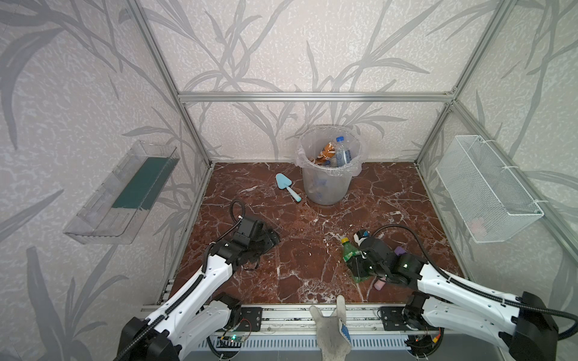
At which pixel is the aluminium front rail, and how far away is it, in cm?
(219, 319), 60.0 cm
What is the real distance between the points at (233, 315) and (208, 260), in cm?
24.5
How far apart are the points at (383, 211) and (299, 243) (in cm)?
42.4
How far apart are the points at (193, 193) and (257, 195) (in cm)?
34.3
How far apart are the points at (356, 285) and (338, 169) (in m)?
0.440
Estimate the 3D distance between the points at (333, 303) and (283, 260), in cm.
24.4
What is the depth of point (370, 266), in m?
0.682
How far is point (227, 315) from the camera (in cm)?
62.8
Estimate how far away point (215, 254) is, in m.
0.549
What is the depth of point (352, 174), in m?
0.832
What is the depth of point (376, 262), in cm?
62.8
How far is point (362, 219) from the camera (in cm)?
101.0
